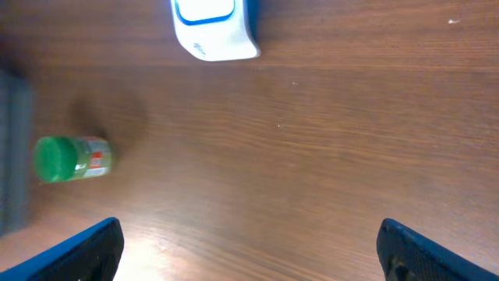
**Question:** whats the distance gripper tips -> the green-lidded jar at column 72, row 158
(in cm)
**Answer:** 36.3

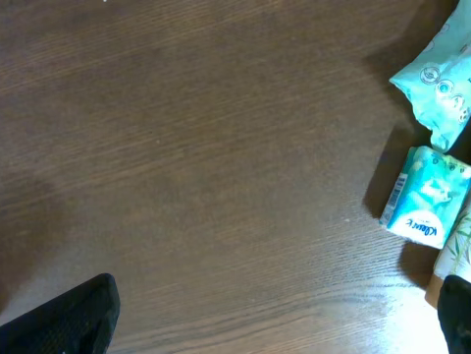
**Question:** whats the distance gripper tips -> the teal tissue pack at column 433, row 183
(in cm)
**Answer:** 21.2

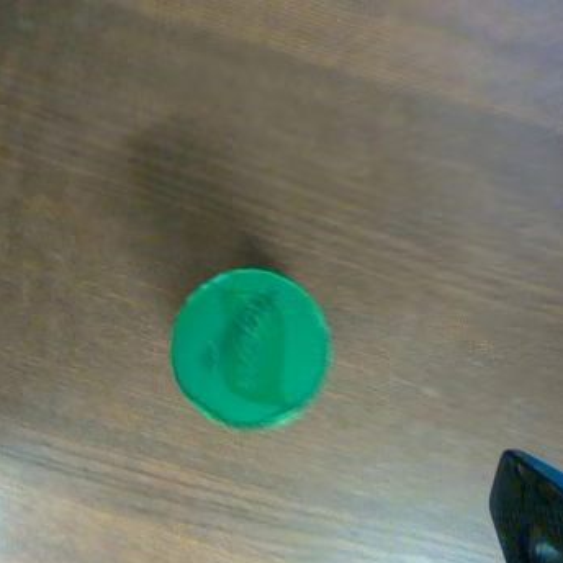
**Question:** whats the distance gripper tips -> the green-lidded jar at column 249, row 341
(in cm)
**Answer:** 12.3

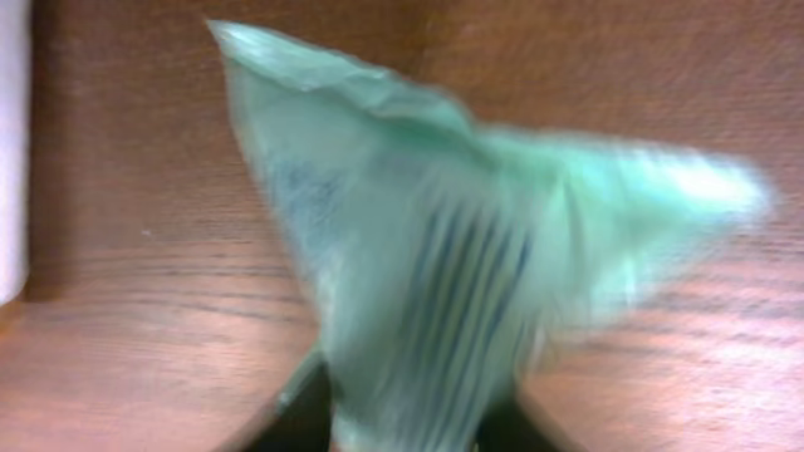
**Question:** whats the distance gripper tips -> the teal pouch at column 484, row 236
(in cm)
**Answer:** 6.2

